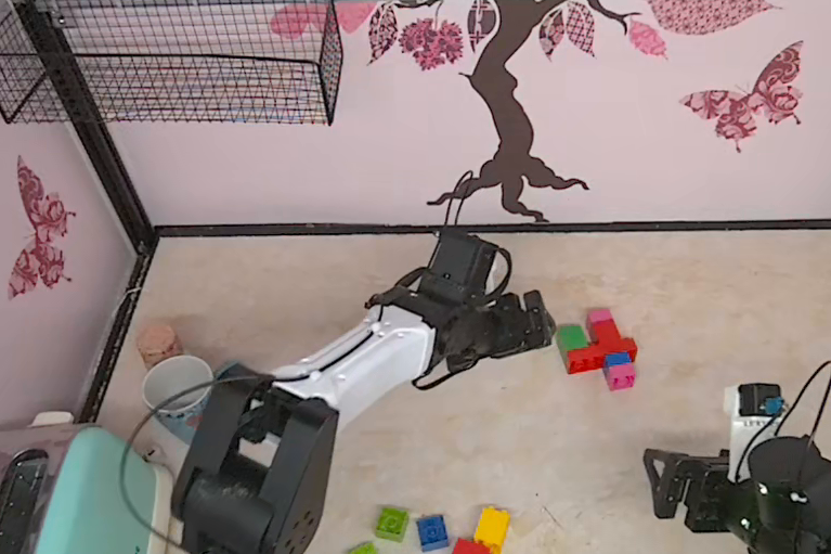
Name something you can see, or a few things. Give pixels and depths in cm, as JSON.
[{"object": "red long brick", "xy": [580, 360], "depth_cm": 105.6}, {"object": "black wire basket", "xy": [63, 59], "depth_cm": 100.0}]
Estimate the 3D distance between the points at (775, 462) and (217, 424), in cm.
43.1
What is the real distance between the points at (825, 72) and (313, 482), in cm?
92.6
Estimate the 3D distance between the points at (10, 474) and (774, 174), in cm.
108.4
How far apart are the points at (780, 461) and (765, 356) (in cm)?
48.4
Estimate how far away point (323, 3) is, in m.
0.923
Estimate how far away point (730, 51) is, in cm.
106.2
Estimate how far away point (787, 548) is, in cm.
64.8
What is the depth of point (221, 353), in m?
1.095
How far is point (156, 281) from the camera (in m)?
1.182
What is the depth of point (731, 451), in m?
0.827
